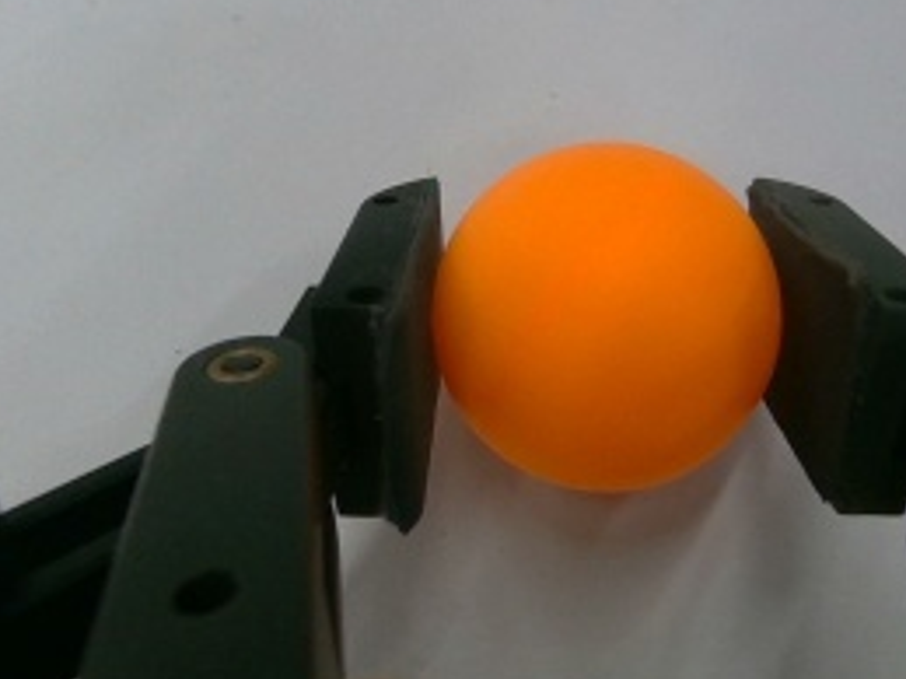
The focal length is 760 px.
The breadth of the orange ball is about 3.7 centimetres.
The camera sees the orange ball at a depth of 7.2 centimetres.
